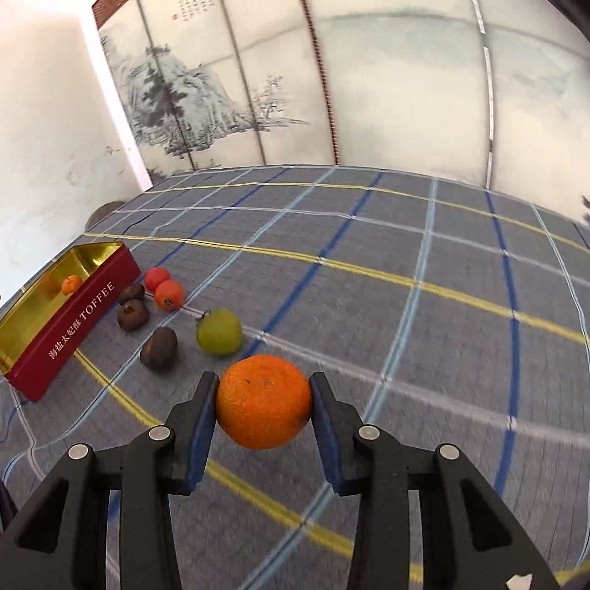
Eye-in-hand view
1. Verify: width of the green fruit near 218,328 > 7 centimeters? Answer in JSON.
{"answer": false}
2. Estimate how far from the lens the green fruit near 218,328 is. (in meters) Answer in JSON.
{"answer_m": 0.209}
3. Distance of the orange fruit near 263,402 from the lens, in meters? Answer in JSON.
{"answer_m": 0.094}
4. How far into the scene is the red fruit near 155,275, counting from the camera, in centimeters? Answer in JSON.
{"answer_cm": 29.9}
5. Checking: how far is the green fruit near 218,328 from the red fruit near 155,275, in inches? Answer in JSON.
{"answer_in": 5.4}
